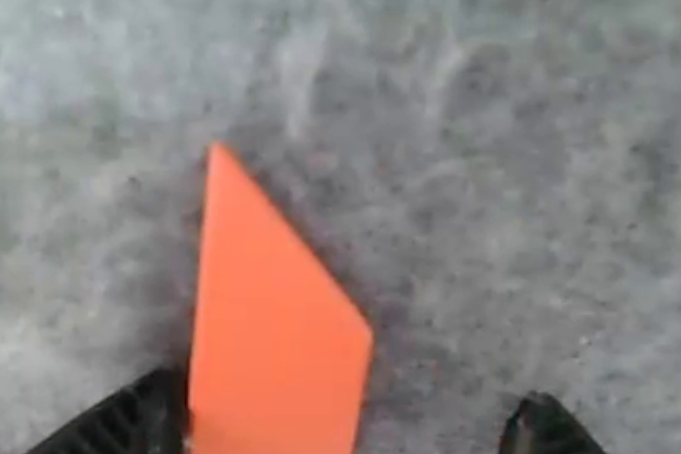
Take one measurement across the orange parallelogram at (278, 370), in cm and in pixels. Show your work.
Physical size ~ 2.8 cm
Opposite edges: (188, 362), (367, 379)
Size in the image = sqrt((367 - 188)**2 + (379 - 362)**2) = 180 px
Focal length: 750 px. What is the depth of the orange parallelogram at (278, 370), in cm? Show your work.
Depth = focal length * physical size / size in the image = 750 * 2.8 / 180 = 11.7 cm
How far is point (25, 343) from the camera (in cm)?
11.9
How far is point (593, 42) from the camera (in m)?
0.10
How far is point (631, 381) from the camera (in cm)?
12.2
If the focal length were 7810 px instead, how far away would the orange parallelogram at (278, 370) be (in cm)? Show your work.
Depth = focal length * physical size / size in the image = 7810 * 2.8 / 180 = 121.5 cm
